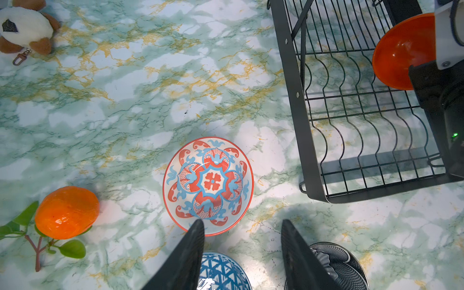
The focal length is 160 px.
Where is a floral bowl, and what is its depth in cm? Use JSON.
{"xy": [208, 182], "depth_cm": 26.9}
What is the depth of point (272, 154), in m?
0.298
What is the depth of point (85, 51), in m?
0.301
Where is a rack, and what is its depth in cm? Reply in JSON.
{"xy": [369, 149], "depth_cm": 31.6}
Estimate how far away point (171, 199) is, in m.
0.224
